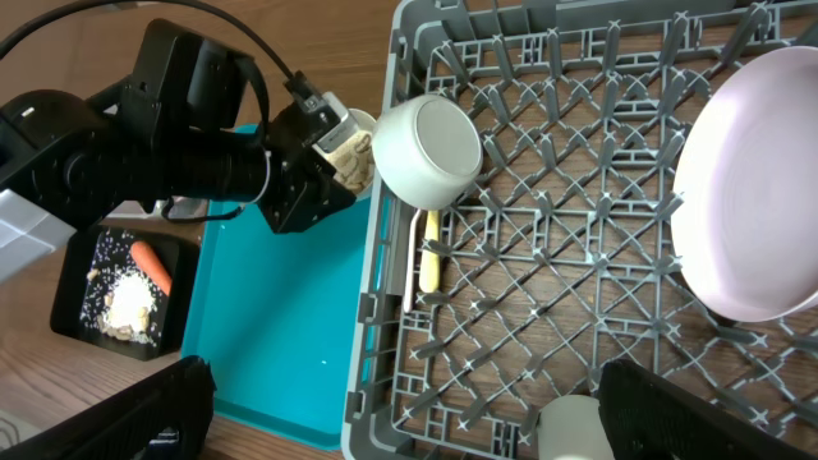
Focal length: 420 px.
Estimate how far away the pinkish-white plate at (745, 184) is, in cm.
30.2
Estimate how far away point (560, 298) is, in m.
0.42
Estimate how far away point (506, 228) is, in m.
0.45
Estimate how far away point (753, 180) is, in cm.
30.0
